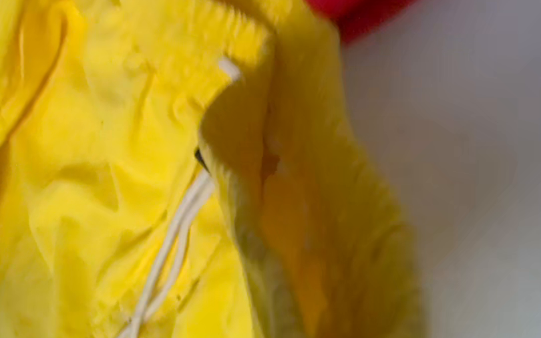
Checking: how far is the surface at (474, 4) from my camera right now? 15.9 cm.
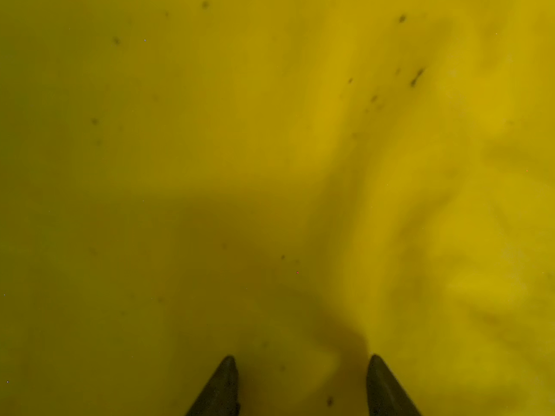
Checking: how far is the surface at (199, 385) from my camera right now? 9.5 cm.
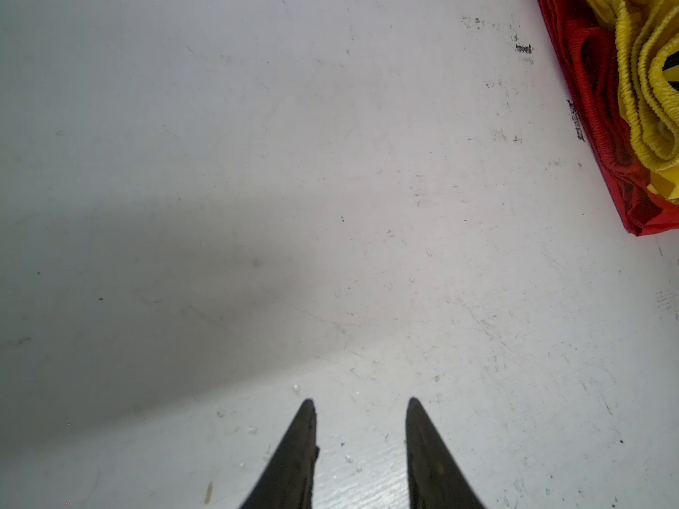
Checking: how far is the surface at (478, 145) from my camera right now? 24.2 cm.
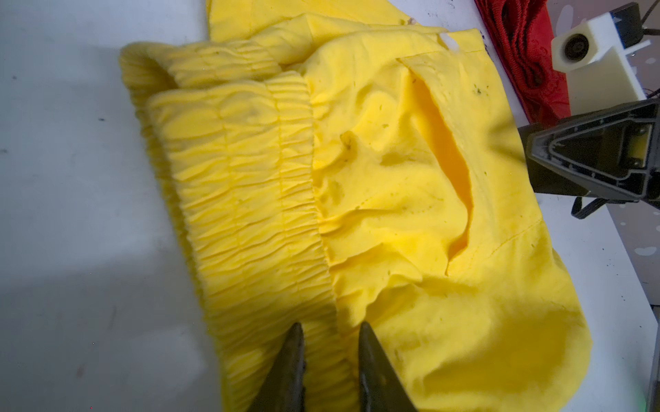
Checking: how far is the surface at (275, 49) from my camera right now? 11.7 cm.
